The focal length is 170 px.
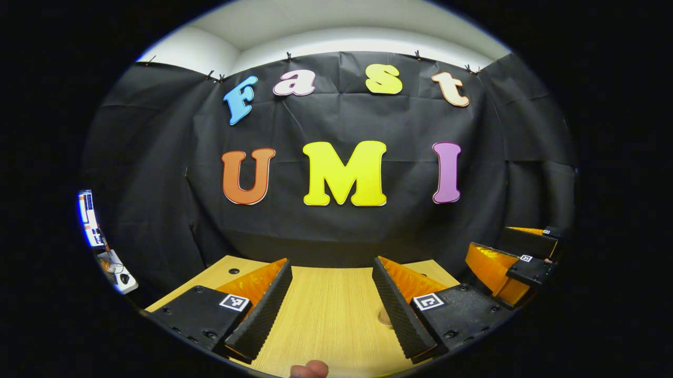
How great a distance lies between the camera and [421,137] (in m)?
0.366

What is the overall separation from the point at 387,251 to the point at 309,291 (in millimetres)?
237

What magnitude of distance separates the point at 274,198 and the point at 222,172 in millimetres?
184

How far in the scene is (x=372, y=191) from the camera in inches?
15.43

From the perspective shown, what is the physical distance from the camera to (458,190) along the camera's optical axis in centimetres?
38.3

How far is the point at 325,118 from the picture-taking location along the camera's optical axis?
37.5 cm

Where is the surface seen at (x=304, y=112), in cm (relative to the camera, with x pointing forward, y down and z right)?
(37.5, -23.0, -7.7)

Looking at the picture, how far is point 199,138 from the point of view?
0.366m

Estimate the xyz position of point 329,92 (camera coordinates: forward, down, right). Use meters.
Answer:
(0.375, -0.304, -0.013)

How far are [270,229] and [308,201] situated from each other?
5.34 inches

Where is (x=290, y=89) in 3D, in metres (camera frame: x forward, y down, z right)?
(0.371, -0.325, -0.122)

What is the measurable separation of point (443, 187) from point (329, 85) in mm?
442

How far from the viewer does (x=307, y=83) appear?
1.218 ft

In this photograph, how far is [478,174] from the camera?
1.166ft

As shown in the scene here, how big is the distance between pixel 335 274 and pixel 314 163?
0.345 m

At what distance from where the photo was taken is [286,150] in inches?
15.16

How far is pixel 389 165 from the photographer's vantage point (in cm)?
38.4

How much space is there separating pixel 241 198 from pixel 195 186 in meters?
0.172
